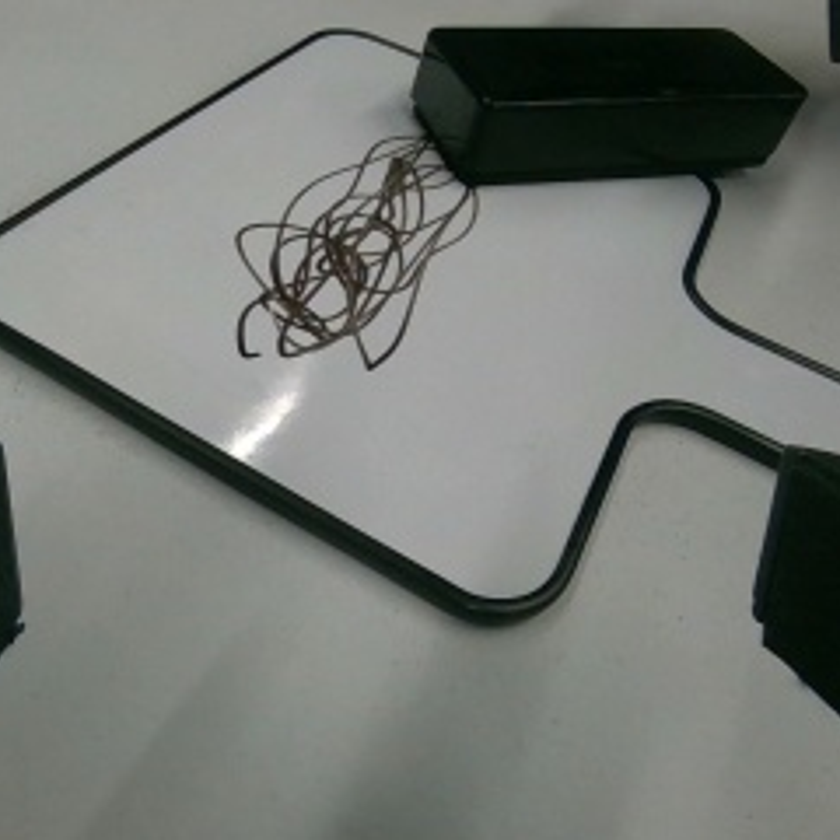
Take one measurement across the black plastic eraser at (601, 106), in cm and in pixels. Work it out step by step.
Real size ≈ 12.7 cm
Opposite edges: (418, 106), (799, 106)
Size in the image = 799 − 418 = 381 px
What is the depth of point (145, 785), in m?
0.124
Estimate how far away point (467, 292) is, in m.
0.208
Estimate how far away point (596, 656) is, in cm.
14.9
